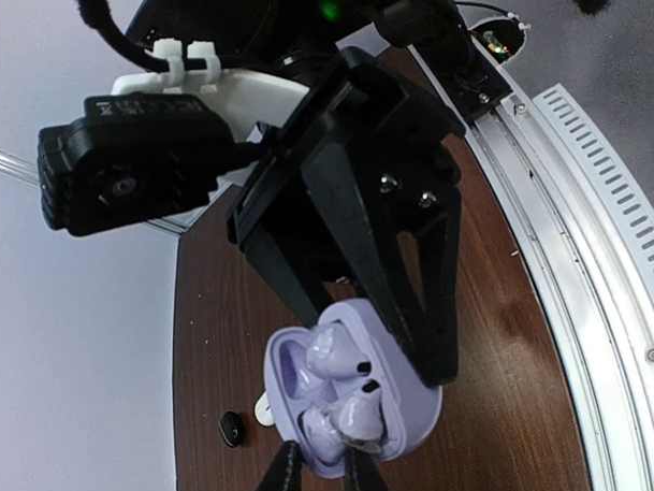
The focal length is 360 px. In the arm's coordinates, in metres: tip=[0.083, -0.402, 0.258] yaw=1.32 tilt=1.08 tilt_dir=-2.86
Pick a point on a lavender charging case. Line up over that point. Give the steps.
Lavender charging case: at (411, 405)
Spot straight below the gripper: (323, 456)
Offset right in the image ≈ 0.022 m
Offset up in the image ≈ 0.014 m
Image right, in the arm's axes = (cos(yaw), sin(yaw)) = (cos(1.32), sin(1.32)) = (0.248, 0.969)
Image up, in the arm's axes = (-sin(yaw), cos(yaw)) = (-0.969, 0.248)
Move = offset right × image right + offset up × image up = 0.022 × (0.248, 0.969) + 0.014 × (-0.969, 0.248) = (-0.008, 0.025) m
New position = tip + move = (0.083, -0.402) + (-0.008, 0.025) = (0.075, -0.377) m
Length of the move = √((-0.008)² + 0.025²) = 0.026 m
Lined up before moving (within 0.02 m)? 0.026 ≥ 0.02, so no
